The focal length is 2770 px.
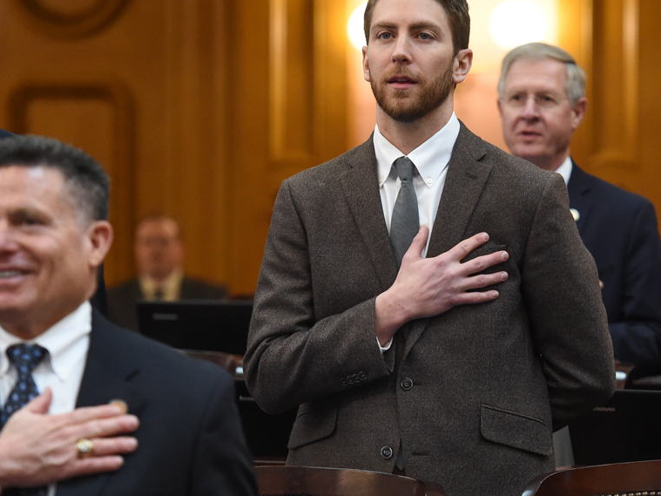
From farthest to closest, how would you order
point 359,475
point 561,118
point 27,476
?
point 561,118 → point 359,475 → point 27,476

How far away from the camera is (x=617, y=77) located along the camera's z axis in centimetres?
1442

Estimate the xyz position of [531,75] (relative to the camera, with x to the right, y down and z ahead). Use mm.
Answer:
(613, -526, 8438)

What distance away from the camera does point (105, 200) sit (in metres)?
4.10

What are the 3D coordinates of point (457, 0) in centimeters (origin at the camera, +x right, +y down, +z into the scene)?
(26, -51, 571)

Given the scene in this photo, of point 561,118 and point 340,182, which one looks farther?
point 561,118

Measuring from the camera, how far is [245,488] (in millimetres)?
3894

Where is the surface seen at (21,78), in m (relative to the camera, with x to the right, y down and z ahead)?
(-1.70, -0.93, 15.32)

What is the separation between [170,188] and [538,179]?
9772 millimetres

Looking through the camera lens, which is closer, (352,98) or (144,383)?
(144,383)

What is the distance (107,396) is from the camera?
3859 mm

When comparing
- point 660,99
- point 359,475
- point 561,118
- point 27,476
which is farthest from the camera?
point 660,99

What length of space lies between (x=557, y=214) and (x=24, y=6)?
10146 mm

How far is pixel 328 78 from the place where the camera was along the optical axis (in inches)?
585

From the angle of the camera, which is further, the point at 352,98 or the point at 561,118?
the point at 352,98

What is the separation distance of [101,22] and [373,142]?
9.77 metres

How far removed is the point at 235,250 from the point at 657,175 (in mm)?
2336

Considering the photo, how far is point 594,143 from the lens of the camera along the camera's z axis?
47.7 ft

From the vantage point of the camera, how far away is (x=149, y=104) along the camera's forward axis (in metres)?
15.3

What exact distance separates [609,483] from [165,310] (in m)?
3.79

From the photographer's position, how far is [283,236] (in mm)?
5585

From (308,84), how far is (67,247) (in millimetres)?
11085

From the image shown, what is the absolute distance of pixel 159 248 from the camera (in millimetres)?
13228
